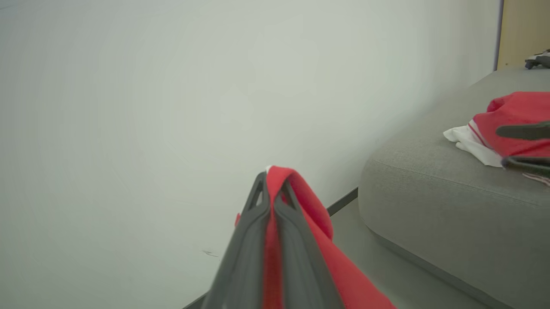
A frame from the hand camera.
Could you tell me how far apart the point at <480, 243> and the point at <272, 121> really are in m? Just the number.
0.556

Estimate depth: the point at <142, 214>. [m] Just the number.
0.534

Between the point at <416, 109> and the point at <142, 214>, what's the distance in m? Just the number.
1.224

Depth estimate for the point at <480, 243>, please. [m] Just the number.
0.379

Which object has the greater depth, the point at <477, 73> or the point at <371, 244>?
point at <477, 73>

Give me the depth of the point at <272, 121>. [m] Just the number.
0.659

Could you tell me how far apart the point at <383, 94> and the point at <371, 244> really are in m? Just the number.
0.605

